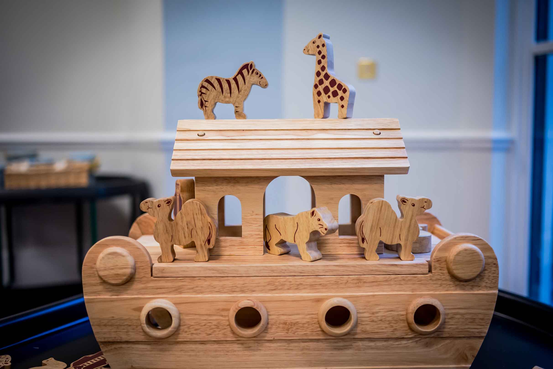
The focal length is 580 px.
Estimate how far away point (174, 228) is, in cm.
54.8
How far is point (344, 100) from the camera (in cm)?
59.0
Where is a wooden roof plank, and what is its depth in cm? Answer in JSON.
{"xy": [290, 168], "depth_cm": 54.4}
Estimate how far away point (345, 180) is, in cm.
56.8
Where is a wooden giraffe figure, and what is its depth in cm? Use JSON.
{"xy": [328, 81], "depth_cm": 60.3}
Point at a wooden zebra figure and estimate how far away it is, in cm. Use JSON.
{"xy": [229, 90], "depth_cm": 61.2}
